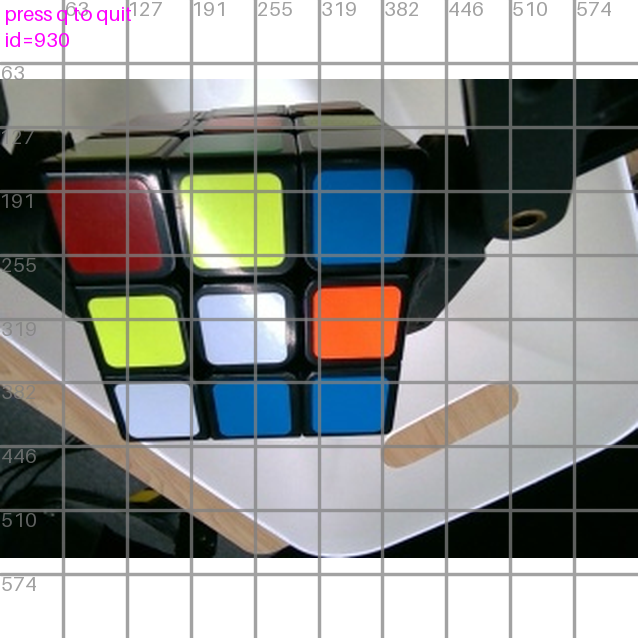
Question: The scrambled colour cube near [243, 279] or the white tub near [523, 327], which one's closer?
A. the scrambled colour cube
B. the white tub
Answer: A

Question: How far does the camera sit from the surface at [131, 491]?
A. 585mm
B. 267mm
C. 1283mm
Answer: C

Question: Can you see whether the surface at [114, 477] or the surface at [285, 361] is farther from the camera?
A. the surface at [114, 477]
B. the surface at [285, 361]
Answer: A

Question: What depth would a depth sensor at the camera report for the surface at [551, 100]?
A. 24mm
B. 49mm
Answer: B

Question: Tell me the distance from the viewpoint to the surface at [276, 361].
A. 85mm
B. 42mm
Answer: A

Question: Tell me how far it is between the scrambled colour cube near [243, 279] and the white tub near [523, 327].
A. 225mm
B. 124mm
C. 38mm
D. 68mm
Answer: A

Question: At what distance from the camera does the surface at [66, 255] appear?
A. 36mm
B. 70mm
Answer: B

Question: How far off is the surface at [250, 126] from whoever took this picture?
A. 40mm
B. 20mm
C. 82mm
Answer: C

